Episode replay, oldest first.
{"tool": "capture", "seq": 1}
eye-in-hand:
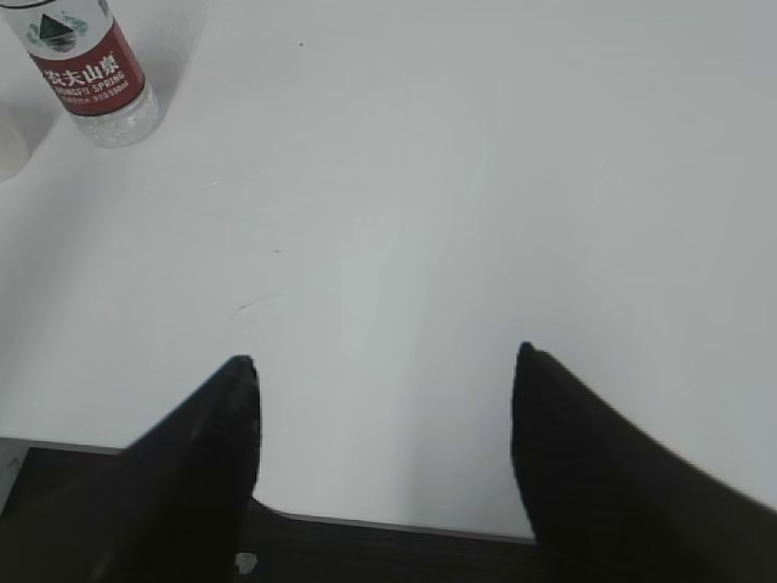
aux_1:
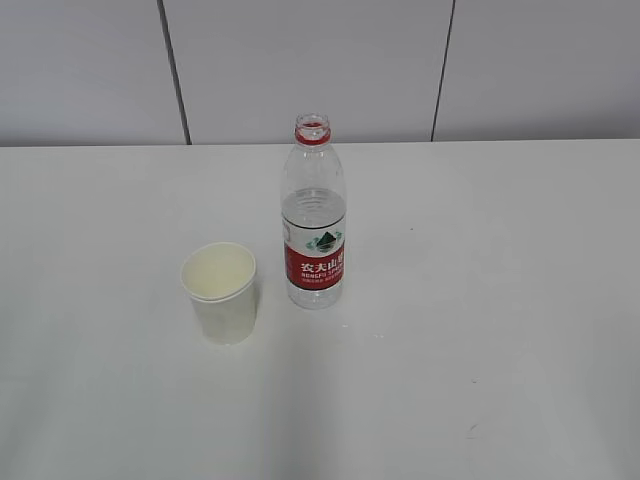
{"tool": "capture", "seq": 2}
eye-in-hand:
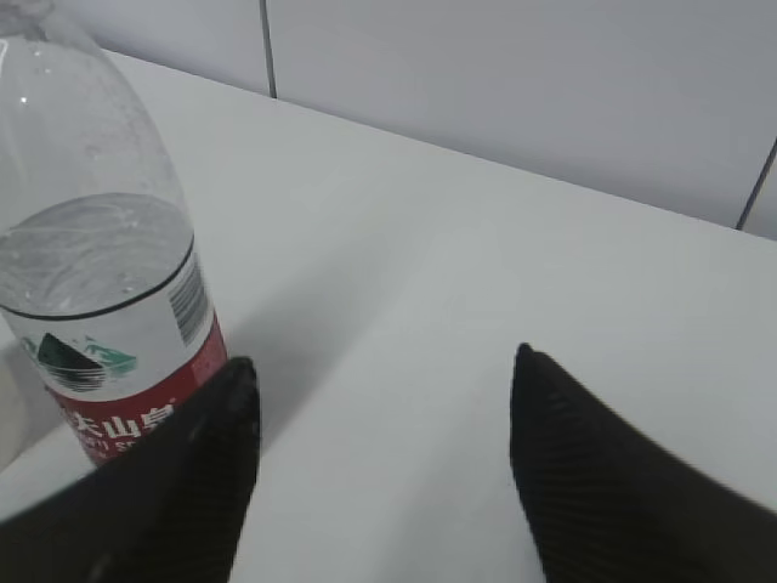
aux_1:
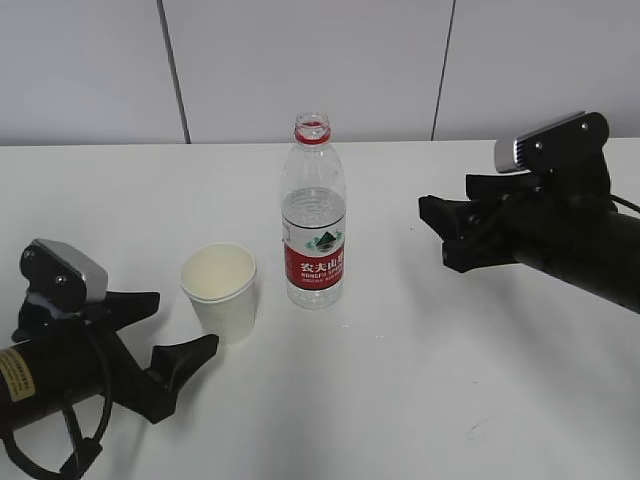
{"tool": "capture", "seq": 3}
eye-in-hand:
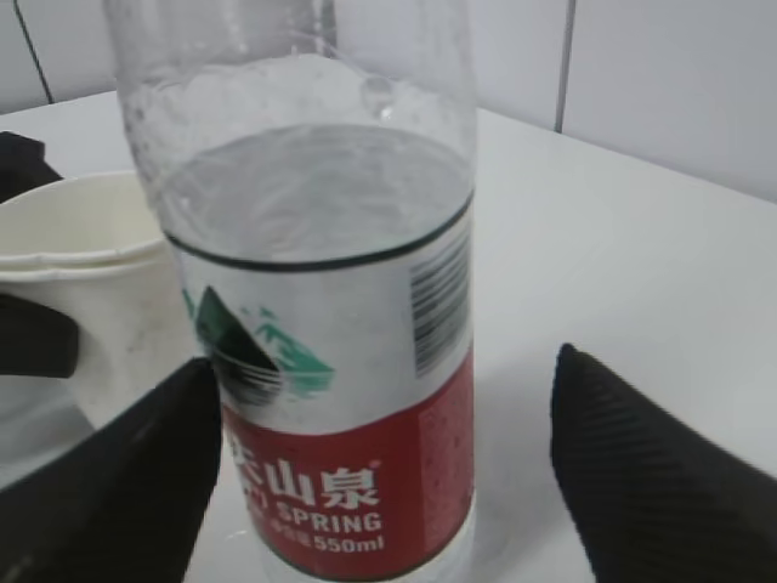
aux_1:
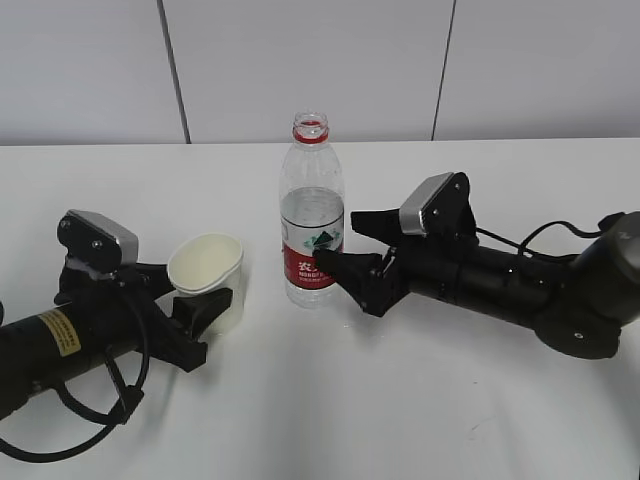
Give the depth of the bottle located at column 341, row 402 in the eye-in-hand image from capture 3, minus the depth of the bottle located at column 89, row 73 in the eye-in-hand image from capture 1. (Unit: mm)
-299 mm
